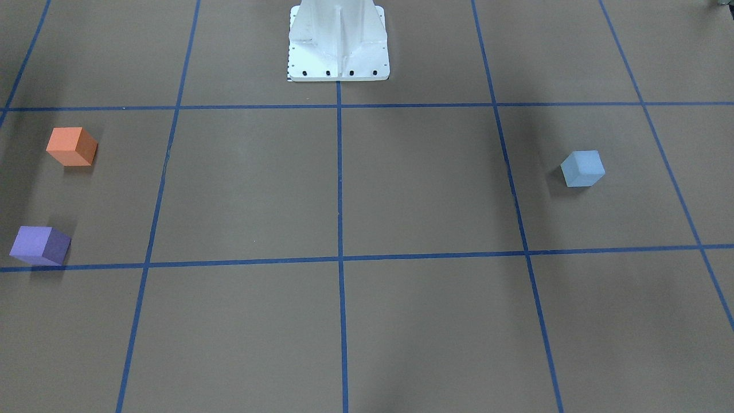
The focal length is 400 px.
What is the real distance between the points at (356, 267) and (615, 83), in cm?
86.7
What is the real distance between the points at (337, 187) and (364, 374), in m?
0.397
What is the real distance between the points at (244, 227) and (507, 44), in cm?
87.2
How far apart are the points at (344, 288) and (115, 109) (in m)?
0.712
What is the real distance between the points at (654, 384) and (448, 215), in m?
0.505
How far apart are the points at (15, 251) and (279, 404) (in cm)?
57.9
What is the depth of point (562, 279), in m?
0.840
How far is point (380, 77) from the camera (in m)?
1.031
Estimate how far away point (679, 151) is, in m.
0.988
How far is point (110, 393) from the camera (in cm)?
70.6
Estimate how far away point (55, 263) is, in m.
0.791
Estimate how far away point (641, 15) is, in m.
1.190
